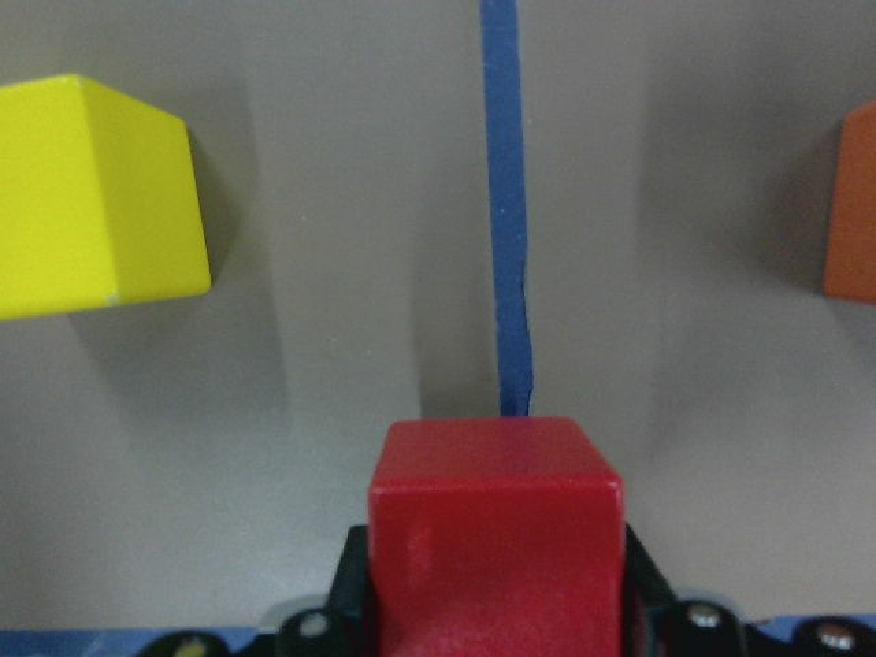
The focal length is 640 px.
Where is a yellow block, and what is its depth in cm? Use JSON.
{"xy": [101, 229], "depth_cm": 13.7}
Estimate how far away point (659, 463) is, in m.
0.18
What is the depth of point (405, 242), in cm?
18.1
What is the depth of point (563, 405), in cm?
18.3
